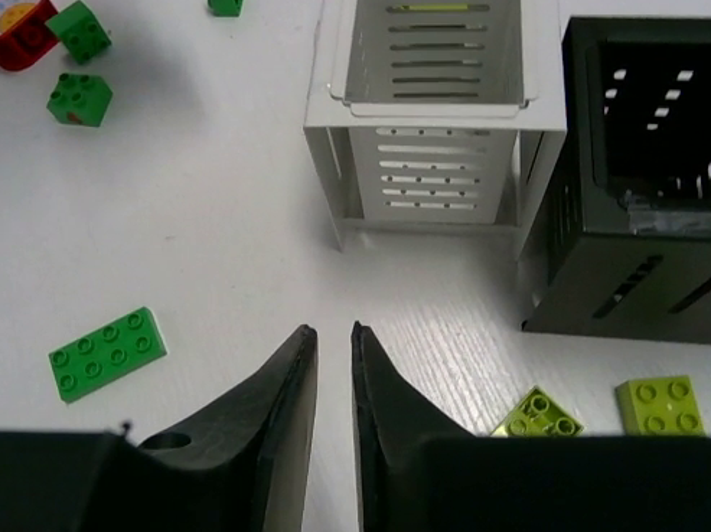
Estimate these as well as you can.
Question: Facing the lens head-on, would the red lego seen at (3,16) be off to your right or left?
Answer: right

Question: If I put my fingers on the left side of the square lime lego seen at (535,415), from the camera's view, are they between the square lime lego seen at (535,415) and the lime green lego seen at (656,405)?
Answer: no

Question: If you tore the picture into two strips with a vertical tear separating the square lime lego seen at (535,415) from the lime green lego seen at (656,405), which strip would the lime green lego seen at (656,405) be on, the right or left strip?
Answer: right

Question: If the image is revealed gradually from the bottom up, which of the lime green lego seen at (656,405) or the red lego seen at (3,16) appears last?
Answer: the red lego

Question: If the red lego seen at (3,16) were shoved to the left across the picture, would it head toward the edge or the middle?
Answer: the edge

